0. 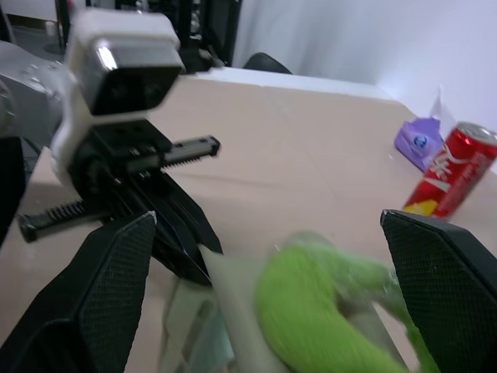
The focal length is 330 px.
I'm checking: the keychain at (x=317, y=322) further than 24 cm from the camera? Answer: no
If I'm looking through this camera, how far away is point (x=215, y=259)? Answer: 12.9 cm
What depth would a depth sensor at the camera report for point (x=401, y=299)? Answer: 10.9 cm
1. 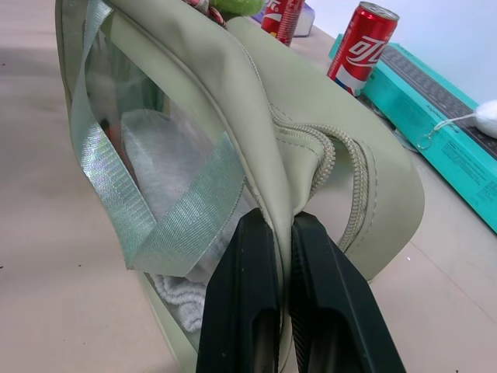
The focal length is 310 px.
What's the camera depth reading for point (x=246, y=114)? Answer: 9.5 cm
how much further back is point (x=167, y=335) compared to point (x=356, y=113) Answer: 6.8 cm
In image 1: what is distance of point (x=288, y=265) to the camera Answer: 7.7 cm
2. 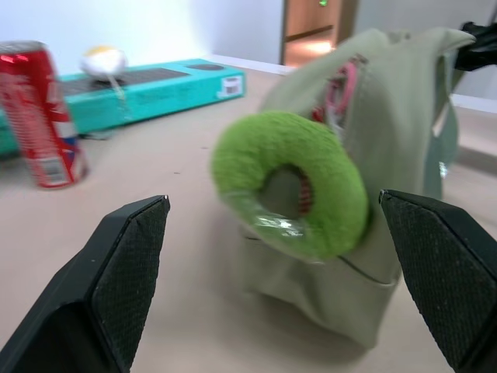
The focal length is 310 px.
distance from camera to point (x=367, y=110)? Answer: 13.2 cm
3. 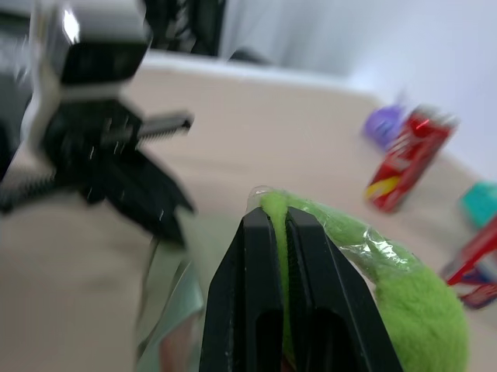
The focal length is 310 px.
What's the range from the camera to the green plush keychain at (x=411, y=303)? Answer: 8.4 cm
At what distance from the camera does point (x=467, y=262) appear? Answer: 31.1 cm
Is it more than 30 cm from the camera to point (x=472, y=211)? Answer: yes
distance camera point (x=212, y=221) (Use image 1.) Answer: 11.3 cm
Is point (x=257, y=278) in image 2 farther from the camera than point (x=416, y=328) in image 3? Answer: yes
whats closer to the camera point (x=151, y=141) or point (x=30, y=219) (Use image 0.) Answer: point (x=30, y=219)
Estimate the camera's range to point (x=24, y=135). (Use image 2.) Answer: 28.3 cm
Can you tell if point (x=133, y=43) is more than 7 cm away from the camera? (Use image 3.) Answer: yes
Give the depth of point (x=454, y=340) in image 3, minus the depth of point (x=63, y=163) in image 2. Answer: -22.8 cm
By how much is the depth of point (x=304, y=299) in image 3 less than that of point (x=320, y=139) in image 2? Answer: 6.5 cm
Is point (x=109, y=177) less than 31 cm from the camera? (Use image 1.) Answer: yes
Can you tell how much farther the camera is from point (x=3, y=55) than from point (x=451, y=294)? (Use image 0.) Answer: 14.2 cm
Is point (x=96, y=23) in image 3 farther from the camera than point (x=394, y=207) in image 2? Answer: yes
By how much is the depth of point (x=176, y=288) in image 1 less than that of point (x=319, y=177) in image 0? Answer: 31.2 cm
